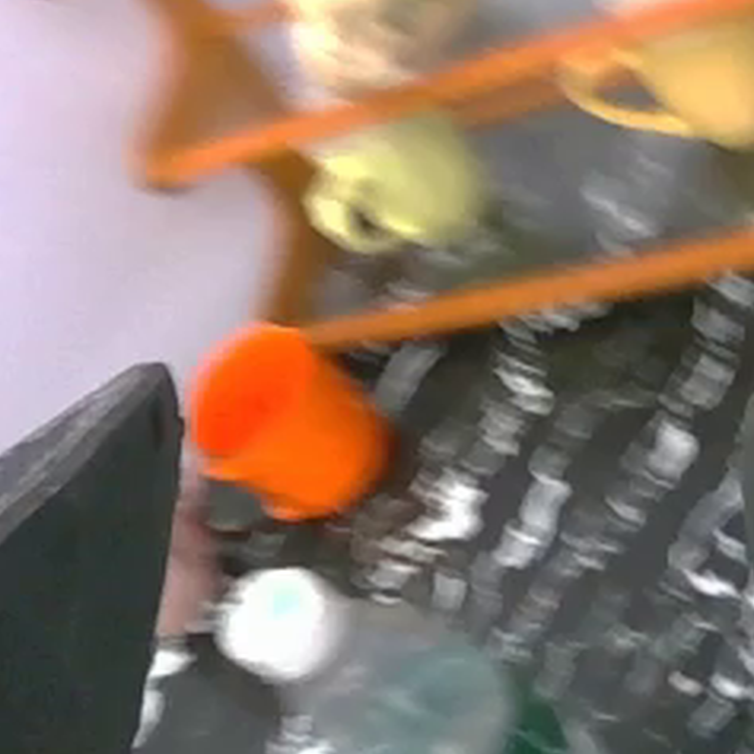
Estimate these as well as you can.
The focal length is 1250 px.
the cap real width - 4 centimetres
